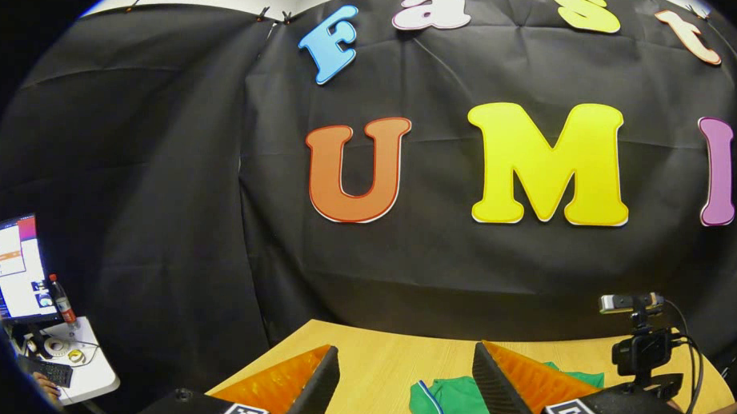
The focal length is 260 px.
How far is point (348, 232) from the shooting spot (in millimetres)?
589

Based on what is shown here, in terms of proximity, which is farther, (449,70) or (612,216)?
(449,70)

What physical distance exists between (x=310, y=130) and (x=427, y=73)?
33.0 centimetres

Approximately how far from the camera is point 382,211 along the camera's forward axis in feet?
1.825

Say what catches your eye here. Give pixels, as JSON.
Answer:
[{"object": "stand", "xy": [639, 337]}, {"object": "monitor", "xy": [15, 269]}]

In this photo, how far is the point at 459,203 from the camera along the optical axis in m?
0.484

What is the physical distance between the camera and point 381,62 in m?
0.552

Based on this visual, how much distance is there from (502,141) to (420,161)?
0.176m

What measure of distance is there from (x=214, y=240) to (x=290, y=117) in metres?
0.459

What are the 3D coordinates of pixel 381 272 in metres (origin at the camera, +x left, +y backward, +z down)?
(-0.026, -0.556, 0.168)

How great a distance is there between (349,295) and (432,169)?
0.390 m

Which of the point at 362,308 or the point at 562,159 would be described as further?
the point at 362,308

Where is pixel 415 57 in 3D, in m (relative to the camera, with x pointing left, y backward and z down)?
(-0.095, -0.516, -0.417)

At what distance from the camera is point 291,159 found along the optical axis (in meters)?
0.664

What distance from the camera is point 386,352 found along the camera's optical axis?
18.28 inches

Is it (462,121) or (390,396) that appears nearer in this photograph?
(390,396)

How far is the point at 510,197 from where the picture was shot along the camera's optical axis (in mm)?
434

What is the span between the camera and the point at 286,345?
0.491 meters
